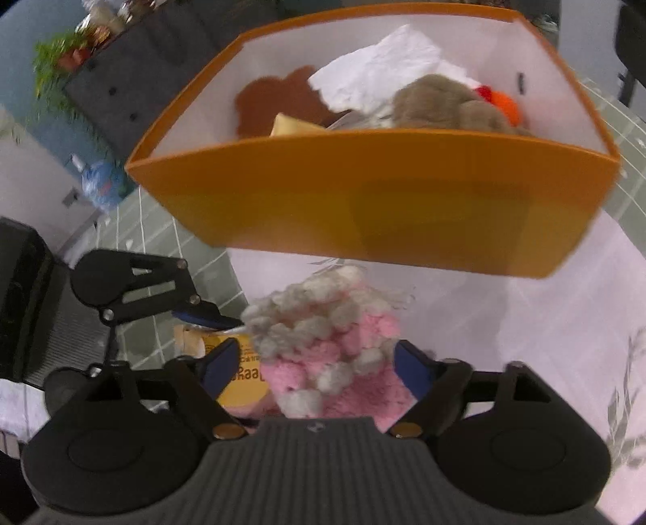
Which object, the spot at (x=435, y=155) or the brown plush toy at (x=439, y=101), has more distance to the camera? My answer is the brown plush toy at (x=439, y=101).
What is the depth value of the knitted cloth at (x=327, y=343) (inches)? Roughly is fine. It's roughly 6 inches from the lens.
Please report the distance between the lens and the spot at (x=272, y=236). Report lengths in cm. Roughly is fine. Roughly 23 centimeters.
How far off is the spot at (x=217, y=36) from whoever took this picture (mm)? Roughly 1127 millimeters from the viewpoint.
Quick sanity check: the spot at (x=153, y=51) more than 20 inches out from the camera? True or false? true
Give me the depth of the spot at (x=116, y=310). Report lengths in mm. The camera is 159 millimeters from the spot at (x=116, y=310).
